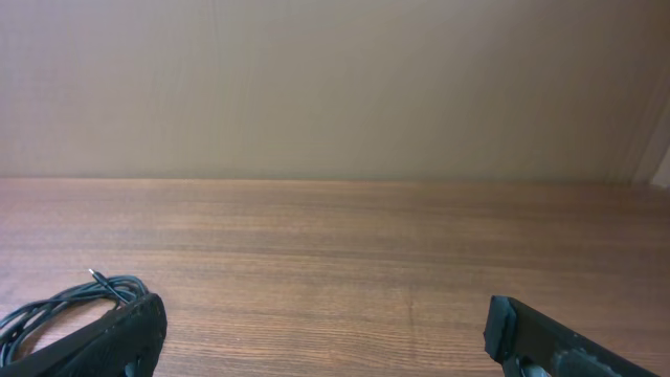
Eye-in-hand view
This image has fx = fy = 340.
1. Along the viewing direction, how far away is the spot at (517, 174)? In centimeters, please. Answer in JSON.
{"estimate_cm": 62.4}
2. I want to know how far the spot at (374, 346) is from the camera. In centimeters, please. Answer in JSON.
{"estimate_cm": 30.6}
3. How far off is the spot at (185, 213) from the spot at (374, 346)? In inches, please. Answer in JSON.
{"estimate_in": 14.5}
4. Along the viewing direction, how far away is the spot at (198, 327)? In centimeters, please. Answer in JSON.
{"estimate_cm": 32.9}
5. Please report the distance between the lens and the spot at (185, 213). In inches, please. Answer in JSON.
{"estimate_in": 21.1}
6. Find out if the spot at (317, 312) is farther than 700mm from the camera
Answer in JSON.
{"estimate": false}
